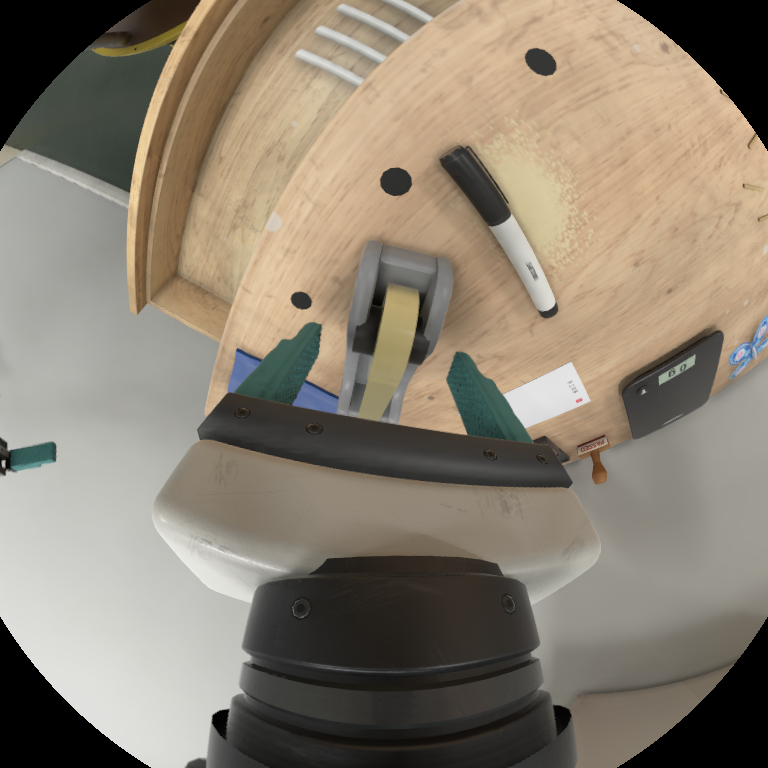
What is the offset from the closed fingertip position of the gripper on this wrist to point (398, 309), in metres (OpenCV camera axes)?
(0.006, -0.020, -0.039)

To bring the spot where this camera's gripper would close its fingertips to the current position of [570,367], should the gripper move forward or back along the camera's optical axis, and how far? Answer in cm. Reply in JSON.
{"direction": "forward", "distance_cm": 4.9}

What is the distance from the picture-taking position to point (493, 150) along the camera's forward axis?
10.2 cm

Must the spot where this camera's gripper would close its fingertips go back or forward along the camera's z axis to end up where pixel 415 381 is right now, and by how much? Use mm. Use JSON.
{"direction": "forward", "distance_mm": 96}

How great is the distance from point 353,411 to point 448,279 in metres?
0.139

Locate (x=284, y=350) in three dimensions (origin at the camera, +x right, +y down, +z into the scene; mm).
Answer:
(-49, -17, 127)

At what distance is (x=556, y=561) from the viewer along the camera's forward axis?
43mm

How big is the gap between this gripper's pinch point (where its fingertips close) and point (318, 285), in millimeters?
76

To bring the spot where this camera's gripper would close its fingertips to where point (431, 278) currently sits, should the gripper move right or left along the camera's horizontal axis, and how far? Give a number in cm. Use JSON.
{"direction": "right", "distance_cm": 2.7}

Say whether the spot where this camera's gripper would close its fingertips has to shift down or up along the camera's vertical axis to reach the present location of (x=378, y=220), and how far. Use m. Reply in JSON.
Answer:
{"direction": "up", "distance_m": 0.081}

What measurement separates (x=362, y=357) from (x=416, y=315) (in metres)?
0.088

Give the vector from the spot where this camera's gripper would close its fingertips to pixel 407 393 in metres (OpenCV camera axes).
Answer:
(0.024, 0.032, 0.115)

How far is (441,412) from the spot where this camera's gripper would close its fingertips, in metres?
0.167

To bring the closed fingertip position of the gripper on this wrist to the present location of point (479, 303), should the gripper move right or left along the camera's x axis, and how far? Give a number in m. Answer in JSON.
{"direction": "right", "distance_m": 0.071}

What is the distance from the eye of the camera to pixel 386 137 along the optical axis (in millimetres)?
104

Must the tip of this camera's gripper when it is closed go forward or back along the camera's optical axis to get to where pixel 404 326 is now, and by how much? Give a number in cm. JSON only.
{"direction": "back", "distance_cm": 4.0}

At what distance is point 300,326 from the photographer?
0.231 m

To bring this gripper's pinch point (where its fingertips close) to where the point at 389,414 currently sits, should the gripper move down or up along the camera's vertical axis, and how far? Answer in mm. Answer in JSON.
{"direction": "down", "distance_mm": 49}

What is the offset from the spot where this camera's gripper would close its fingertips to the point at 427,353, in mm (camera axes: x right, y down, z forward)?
(26, 2, -12)

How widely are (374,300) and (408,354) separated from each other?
52 millimetres
